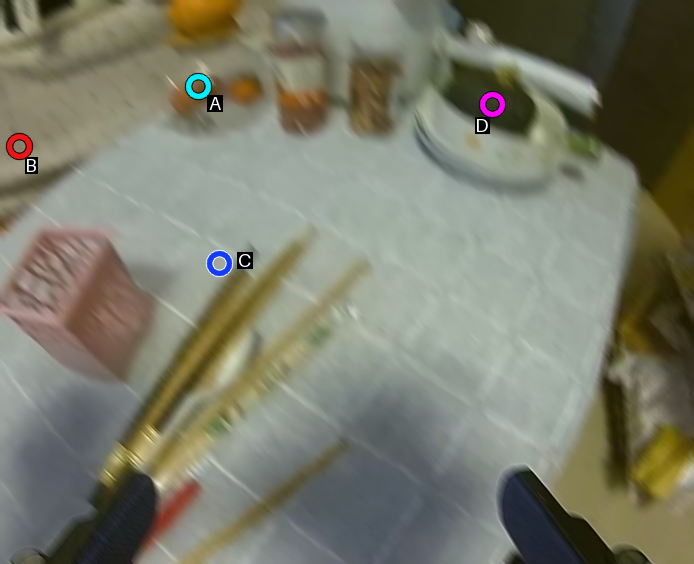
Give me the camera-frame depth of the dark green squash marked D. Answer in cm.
36.1 cm
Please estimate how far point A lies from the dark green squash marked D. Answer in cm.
32.6 cm
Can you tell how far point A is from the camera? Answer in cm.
43.3 cm
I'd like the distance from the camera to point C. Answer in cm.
34.8 cm
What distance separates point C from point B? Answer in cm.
55.2 cm
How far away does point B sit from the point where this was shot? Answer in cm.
53.0 cm
